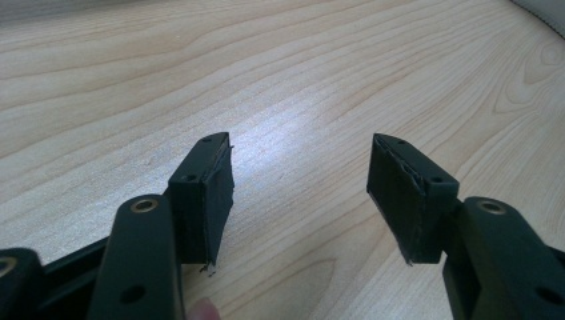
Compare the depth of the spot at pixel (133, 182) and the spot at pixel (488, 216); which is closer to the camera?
The spot at pixel (488, 216)
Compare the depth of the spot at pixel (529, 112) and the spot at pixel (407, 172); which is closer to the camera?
The spot at pixel (407, 172)
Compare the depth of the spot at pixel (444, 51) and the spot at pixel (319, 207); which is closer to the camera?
The spot at pixel (319, 207)
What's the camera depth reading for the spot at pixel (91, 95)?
11.8 centimetres
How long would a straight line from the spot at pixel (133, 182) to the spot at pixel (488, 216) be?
11.3 centimetres
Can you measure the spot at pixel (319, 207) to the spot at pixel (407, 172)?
5.5 centimetres
